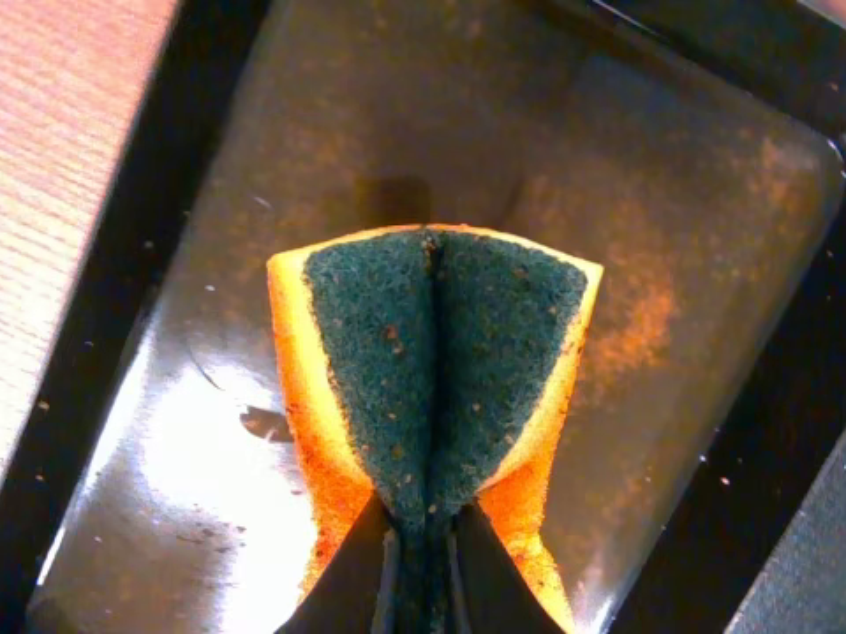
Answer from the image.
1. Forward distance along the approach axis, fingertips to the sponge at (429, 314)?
Roughly 0.8 cm.
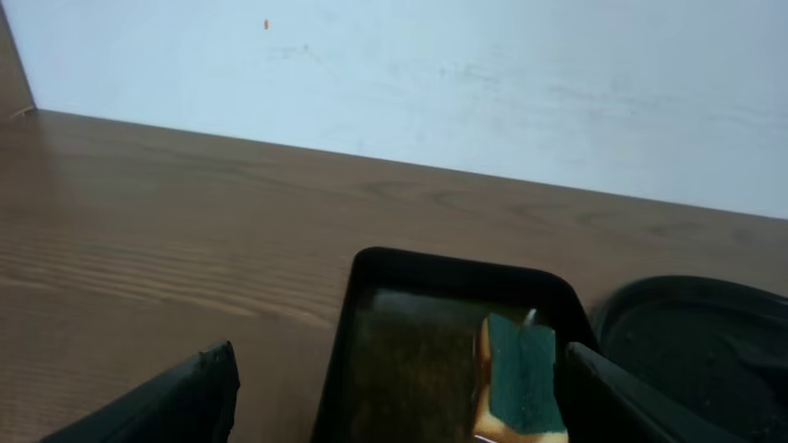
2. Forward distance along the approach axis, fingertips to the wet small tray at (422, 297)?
Roughly 21.9 cm.
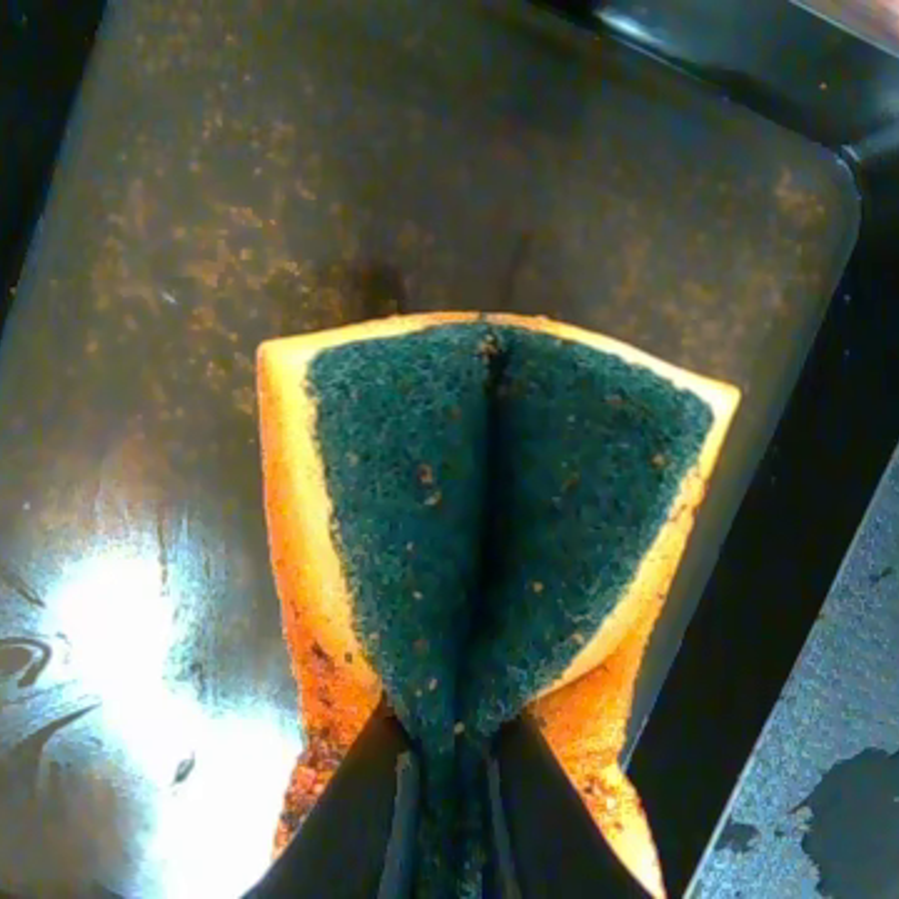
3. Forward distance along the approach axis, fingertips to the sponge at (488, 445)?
Roughly 0.9 cm.
